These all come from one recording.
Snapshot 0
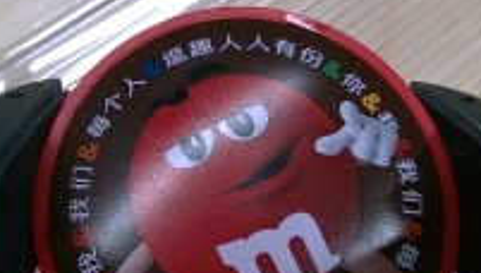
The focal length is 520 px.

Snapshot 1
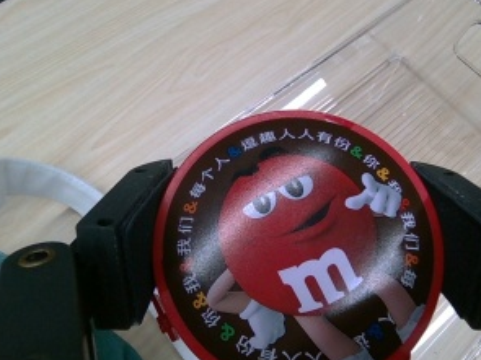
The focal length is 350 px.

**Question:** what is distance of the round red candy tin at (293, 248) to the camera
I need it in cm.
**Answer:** 8.0cm

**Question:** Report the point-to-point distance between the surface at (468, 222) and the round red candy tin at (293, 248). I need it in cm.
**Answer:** 3.9cm

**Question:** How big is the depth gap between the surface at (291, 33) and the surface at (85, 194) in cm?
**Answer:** 6.1cm

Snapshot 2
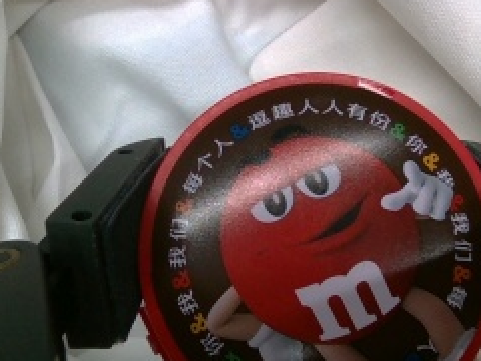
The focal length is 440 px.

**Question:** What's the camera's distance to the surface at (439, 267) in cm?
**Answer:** 7.7cm

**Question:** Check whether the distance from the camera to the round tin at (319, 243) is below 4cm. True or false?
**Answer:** false

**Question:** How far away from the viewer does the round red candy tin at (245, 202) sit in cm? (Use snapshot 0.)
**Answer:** 8.2cm

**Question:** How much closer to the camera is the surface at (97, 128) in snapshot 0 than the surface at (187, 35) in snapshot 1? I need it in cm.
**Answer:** 22.5cm

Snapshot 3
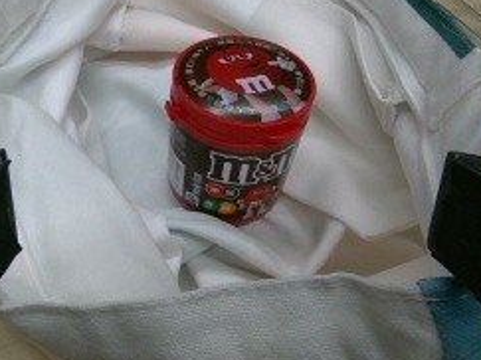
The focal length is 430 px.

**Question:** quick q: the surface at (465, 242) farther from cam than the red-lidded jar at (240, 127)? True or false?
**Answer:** false

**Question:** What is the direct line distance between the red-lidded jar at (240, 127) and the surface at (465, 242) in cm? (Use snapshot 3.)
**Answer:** 10.1cm

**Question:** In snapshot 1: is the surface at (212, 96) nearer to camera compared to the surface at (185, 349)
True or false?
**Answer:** false

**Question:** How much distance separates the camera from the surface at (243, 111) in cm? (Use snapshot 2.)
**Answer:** 8.4cm

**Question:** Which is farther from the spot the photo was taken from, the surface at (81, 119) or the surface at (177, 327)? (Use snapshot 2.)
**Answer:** the surface at (81, 119)

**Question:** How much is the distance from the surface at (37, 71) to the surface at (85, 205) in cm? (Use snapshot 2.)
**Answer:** 11.8cm

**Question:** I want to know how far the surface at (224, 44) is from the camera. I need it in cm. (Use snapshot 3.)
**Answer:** 20.2cm

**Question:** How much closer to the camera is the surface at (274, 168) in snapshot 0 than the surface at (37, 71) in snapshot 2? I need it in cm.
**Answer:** 9.0cm

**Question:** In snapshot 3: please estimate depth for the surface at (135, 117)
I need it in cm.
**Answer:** 27.7cm

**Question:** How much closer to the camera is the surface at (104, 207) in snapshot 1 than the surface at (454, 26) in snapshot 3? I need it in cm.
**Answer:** 12.1cm

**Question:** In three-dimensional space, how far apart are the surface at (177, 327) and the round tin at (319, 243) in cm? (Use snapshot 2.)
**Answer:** 3.0cm

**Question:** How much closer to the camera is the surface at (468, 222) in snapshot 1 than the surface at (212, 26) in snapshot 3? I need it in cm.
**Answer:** 23.0cm

